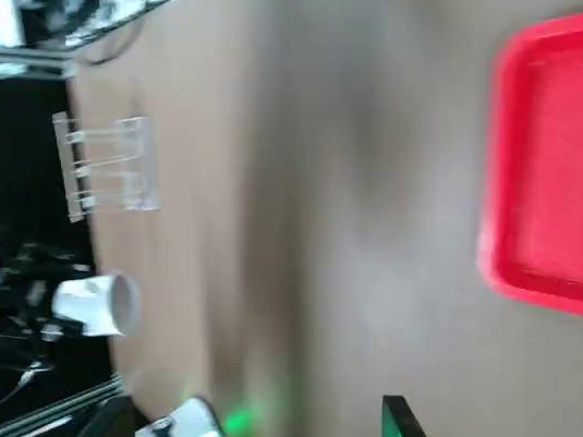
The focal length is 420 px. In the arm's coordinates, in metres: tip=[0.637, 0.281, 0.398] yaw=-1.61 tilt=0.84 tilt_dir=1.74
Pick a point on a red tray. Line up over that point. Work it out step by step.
Red tray: pixel (556, 241)
Spot straight below the gripper: (572, 231)
Gap right in the picture ≈ -0.013 m
Gap up in the picture ≈ -0.013 m
Picture right, in the arm's axes = (cos(yaw), sin(yaw)) = (cos(-1.61), sin(-1.61)) = (-0.039, -0.999)
Picture up, in the arm's axes = (-sin(yaw), cos(yaw)) = (0.999, -0.039)
Move = gap right · picture right + gap up · picture up = -0.013 · (-0.039, -0.999) + (-0.013) · (0.999, -0.039) = (-0.012, 0.013) m
Target = tip + move = (0.637, 0.281) + (-0.012, 0.013) = (0.625, 0.294) m
Length of the move = √((-0.012)² + 0.013²) = 0.018 m
Already lined up (within 0.02 m)? 0.018 < 0.02, so yes
